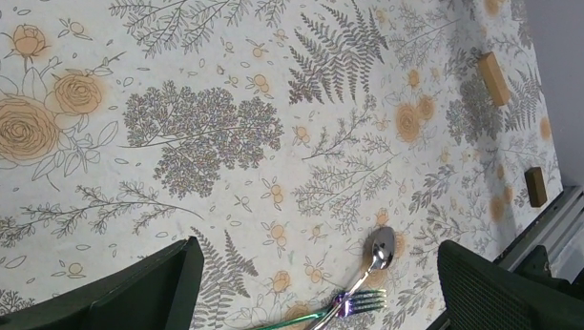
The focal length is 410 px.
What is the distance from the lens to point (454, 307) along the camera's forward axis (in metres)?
0.122

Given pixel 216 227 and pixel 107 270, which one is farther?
pixel 216 227

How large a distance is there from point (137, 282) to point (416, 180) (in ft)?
1.363

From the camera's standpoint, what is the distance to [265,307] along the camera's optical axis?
0.348 meters

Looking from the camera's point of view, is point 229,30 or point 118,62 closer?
point 118,62

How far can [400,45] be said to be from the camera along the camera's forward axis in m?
0.476

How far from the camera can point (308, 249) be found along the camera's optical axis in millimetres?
378

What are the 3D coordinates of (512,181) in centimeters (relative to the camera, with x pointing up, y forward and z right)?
(-2.5, 60.4, 34.0)

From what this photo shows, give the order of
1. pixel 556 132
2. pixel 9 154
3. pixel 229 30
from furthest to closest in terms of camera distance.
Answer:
pixel 556 132
pixel 229 30
pixel 9 154

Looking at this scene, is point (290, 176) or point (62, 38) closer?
point (62, 38)

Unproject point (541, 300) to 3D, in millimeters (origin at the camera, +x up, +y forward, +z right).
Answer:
(-29, 81, 53)

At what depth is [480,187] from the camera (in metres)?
0.550

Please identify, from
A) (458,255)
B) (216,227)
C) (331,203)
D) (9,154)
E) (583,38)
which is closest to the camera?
(458,255)

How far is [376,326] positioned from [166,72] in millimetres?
317

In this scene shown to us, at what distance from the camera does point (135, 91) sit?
30.5 cm

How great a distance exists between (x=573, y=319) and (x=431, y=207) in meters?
0.435

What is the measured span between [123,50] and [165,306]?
9.36 inches

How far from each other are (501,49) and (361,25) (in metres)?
0.297

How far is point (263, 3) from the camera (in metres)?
0.374

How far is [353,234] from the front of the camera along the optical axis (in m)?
0.412

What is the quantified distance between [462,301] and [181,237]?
0.785ft

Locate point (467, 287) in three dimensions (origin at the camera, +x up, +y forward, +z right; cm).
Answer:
(-3.5, 11.2, 5.0)

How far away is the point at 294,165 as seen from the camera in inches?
14.84
